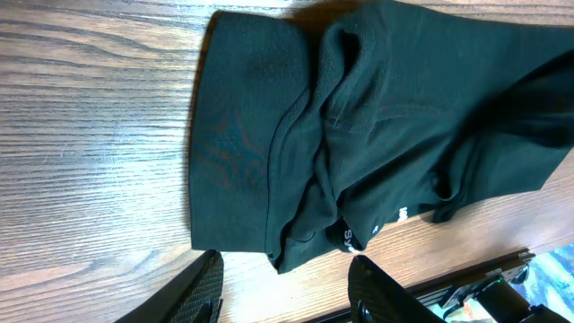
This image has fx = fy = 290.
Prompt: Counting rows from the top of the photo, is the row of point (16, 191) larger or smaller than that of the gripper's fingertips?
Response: The row number is smaller for point (16, 191).

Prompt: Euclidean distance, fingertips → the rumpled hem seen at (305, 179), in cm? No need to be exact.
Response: The gap is 12 cm.

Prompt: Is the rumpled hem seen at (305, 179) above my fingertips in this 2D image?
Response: Yes.

